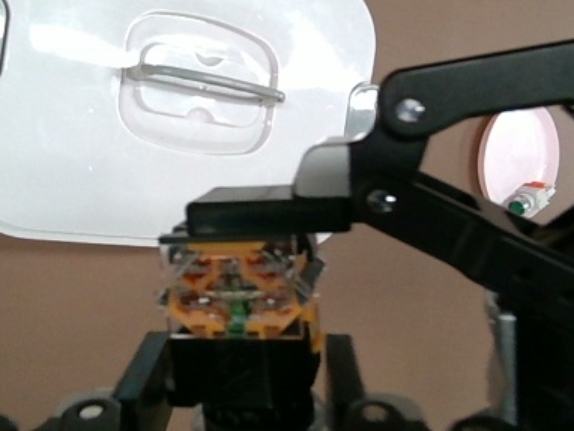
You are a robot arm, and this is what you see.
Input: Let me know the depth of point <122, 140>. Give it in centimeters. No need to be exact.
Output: ~40 cm
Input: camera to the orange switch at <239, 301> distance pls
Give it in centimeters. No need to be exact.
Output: ~14 cm
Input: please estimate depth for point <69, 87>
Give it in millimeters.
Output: ~370 mm
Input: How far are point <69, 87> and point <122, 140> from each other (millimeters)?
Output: ~49 mm
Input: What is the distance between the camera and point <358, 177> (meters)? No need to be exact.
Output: ~0.12 m
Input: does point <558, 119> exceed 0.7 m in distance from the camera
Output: yep
